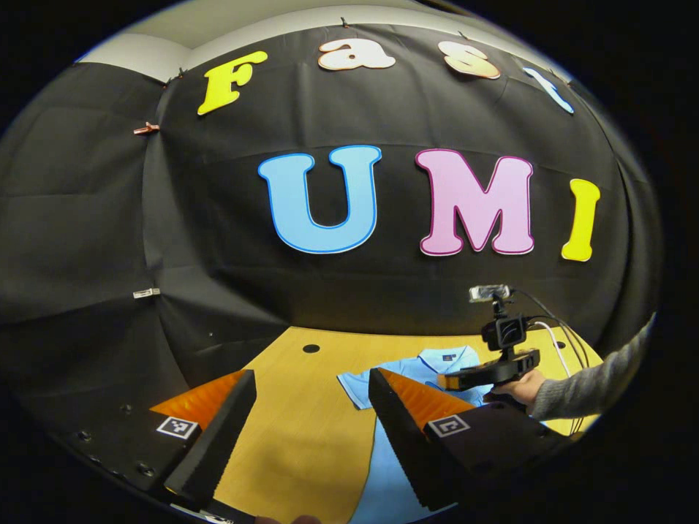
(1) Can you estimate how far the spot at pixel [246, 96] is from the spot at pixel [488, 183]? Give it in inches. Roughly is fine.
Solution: The distance is about 30 inches.
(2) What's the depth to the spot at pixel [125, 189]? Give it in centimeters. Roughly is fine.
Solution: The camera is 45 centimeters from the spot at pixel [125, 189].
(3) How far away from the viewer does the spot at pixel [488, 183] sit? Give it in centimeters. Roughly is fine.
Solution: I'd say 51 centimeters.
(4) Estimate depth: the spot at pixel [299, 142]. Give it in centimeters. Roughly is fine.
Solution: It's roughly 54 centimeters from the lens.
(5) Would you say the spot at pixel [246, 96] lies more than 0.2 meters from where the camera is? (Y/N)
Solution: Y
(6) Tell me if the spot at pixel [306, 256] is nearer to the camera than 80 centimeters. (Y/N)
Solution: Y
